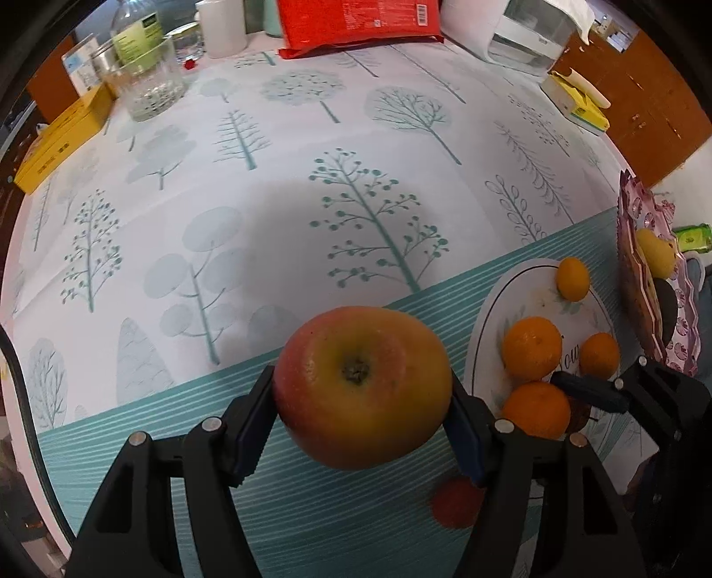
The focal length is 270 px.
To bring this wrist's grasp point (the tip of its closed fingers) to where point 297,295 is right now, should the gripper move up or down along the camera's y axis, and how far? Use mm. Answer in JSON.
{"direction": "up", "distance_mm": 38}

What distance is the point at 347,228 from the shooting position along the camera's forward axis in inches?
6.77

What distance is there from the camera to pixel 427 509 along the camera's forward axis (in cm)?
12.9

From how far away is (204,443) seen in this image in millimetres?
62

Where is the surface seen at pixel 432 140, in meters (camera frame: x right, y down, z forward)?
(0.070, -0.145, 0.208)

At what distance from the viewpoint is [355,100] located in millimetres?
213

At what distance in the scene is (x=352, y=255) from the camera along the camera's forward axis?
167 millimetres

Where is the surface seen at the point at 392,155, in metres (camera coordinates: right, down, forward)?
(0.031, -0.116, 0.195)

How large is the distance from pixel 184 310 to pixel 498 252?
220 mm

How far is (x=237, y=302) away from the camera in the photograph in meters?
0.15

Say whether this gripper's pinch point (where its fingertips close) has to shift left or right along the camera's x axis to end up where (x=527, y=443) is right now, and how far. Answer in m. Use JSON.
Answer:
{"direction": "right", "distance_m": 0.051}

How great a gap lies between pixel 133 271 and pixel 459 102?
359 millimetres

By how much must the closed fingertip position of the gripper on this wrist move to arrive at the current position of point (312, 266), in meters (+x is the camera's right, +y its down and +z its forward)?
(-0.025, -0.056, 0.032)

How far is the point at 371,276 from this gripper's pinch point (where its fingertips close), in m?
0.06

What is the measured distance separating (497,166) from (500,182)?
0.02 metres

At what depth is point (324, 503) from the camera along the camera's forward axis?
12.6 centimetres

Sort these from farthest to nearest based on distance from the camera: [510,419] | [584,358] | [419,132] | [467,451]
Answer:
[419,132] → [584,358] → [510,419] → [467,451]

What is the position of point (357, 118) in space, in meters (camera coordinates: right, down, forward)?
(0.003, -0.163, 0.205)

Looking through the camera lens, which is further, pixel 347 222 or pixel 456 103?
pixel 456 103

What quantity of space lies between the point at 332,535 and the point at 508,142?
0.38 m

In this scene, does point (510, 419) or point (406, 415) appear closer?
point (406, 415)

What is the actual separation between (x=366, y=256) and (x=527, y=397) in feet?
0.43

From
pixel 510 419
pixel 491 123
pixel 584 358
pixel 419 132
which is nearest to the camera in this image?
pixel 510 419

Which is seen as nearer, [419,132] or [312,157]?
[312,157]

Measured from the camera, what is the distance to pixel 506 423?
0.07m

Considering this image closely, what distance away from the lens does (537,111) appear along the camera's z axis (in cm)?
27.2

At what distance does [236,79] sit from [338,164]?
19.7 cm
